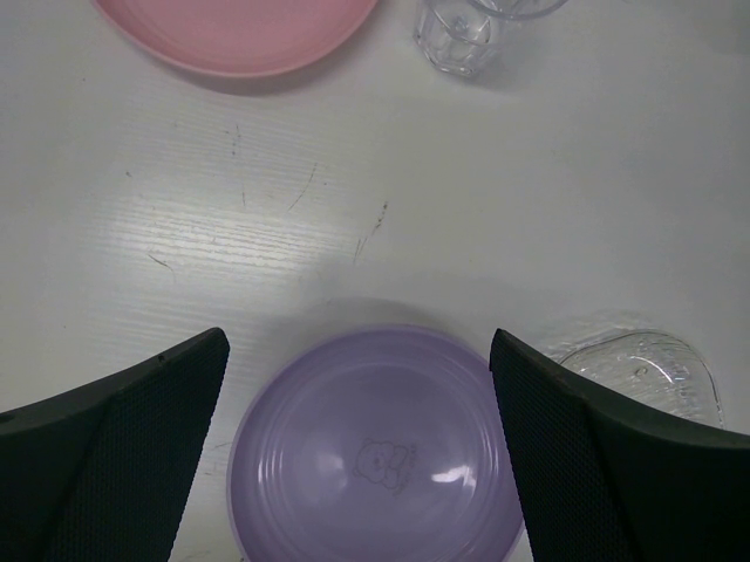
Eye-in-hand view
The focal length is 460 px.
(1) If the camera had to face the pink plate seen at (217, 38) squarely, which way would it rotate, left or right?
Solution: left
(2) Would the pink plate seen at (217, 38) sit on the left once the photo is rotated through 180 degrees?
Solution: no
